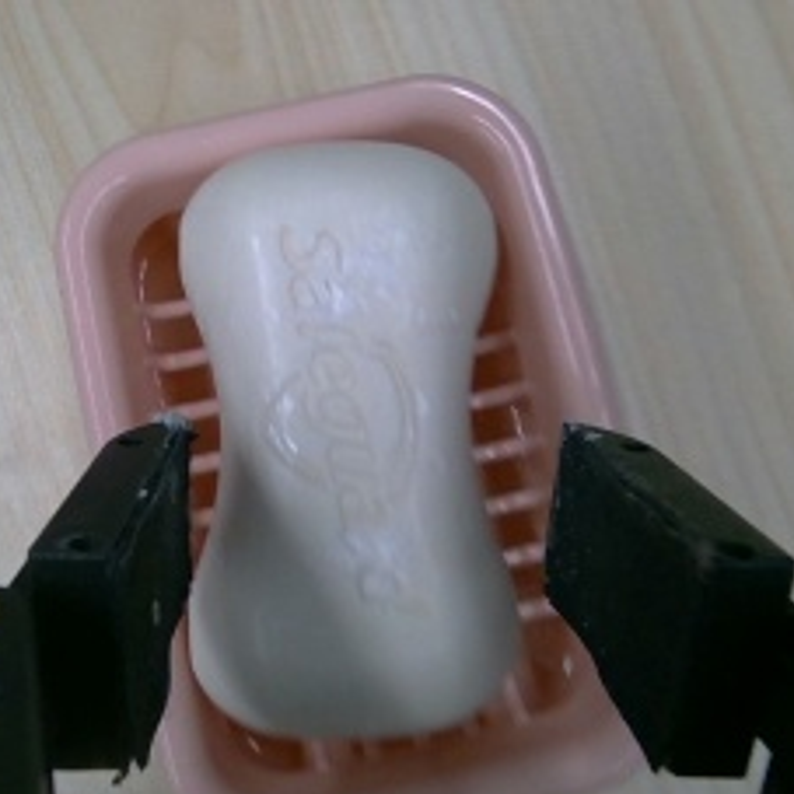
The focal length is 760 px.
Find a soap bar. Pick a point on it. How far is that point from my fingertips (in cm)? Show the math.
Where the fingertips would meet: pixel (356, 463), depth ≈ 11.2 cm
Soap bar: pixel (351, 603), depth ≈ 10.5 cm
Forward = object depth - fingertip depth = 10.5 - 11.2 = -0.7 cm
Right of the fingertips ≈ -0.1 cm
Down from the fingertips ≈ 1.9 cm
Total distance = √(forward² + right² + down²) = √((-0.7)² + (-0.1)² + 1.9²) = 2.0 cm
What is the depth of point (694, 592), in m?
0.068
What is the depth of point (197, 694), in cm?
12.1
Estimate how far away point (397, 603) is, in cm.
10.5
